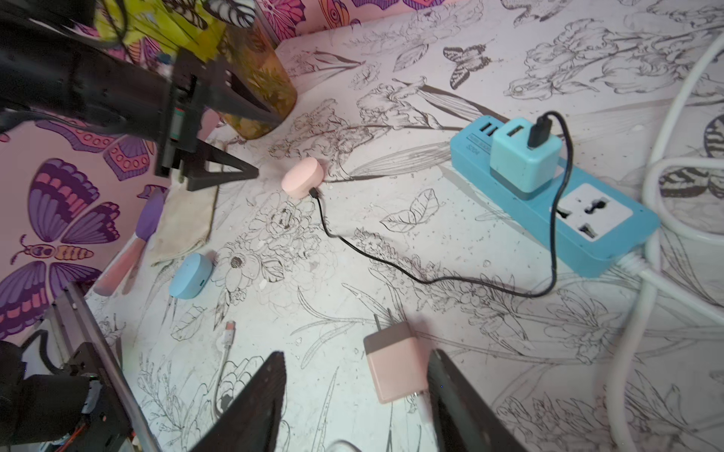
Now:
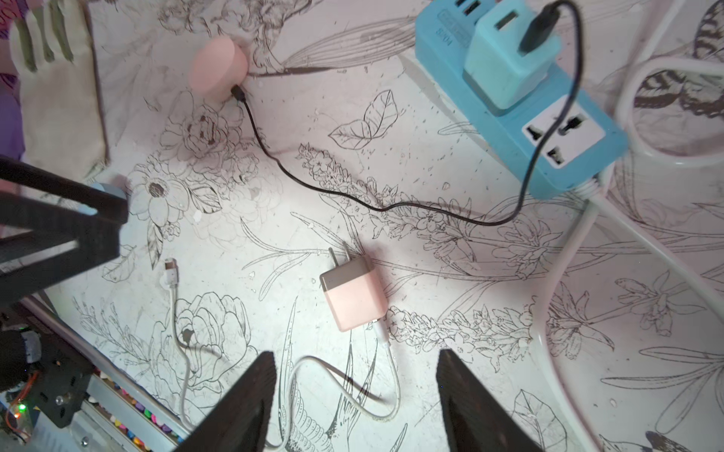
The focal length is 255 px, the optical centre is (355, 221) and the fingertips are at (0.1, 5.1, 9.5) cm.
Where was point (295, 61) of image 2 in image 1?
[358, 172]
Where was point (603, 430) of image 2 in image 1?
out of view
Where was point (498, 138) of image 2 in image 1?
[529, 219]
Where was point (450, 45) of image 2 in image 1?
[478, 154]
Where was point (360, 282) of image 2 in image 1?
[403, 346]
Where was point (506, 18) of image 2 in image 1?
[515, 129]
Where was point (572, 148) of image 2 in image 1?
[603, 224]
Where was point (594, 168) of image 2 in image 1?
[631, 241]
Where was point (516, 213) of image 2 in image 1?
[555, 283]
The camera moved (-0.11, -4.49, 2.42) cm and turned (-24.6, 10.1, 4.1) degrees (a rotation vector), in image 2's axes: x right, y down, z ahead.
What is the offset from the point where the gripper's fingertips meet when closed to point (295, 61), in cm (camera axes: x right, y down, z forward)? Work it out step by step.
In image 1: (358, 172)
Lens distortion: small, but non-square pixels can throw off triangulation
Depth ≈ 25.1 cm
Right of the camera ≈ -6.0 cm
Down from the camera ≈ -14.7 cm
From the fingertips = (right, down, depth) - fingertips = (-6.0, -14.7, 25.1) - (0.1, 5.1, 9.5) = (-6.1, -19.8, 15.6) cm
Between the fingers? no
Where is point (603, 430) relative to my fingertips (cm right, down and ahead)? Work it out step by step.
In image 1: out of view, so can't triangulate
Depth ≈ 16.8 cm
Right of the camera ≈ 16.4 cm
Down from the camera ≈ 12.9 cm
From the fingertips = (right, down, depth) - fingertips = (16.4, 12.9, 16.8) - (0.1, 5.1, 9.5) = (16.3, 7.8, 7.3) cm
Between the fingers? no
